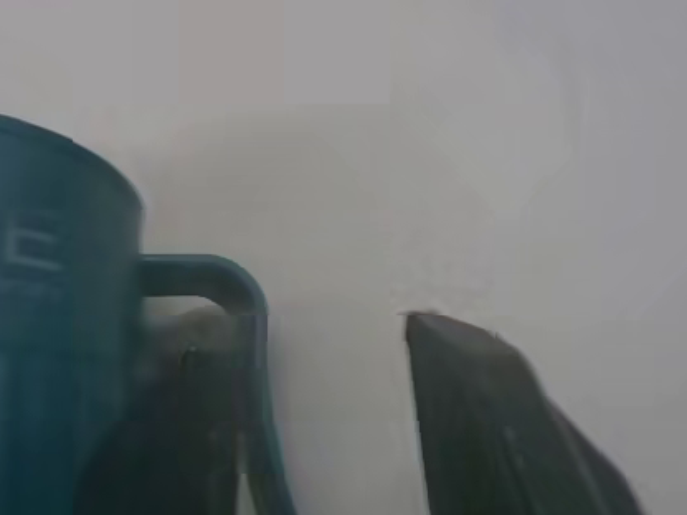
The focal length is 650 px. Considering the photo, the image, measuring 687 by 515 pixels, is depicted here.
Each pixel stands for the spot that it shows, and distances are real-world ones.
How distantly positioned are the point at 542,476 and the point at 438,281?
8.3cm

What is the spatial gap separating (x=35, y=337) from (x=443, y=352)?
0.052 m

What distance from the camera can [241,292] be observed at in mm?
127

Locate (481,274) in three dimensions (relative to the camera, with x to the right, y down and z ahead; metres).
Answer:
(0.030, 0.004, 0.145)

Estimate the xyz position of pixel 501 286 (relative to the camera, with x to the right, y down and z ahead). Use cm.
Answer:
(3.4, 0.6, 14.3)

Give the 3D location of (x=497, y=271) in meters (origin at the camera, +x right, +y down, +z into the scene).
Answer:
(0.033, 0.003, 0.145)

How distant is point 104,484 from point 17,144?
4.8cm

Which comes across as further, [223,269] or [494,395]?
[223,269]

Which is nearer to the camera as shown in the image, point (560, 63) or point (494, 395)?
point (494, 395)

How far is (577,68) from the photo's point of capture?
0.548 feet

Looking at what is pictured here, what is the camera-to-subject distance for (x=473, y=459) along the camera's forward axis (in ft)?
0.235

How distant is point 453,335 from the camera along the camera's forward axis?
0.277 feet

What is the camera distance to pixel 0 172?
84 millimetres

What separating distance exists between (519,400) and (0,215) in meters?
0.069

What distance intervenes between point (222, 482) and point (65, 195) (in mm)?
49

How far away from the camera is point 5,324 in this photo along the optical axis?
0.078 metres

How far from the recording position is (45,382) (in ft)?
0.260

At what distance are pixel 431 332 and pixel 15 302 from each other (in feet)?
0.178

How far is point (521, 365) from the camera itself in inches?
3.04

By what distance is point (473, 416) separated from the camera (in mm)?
72
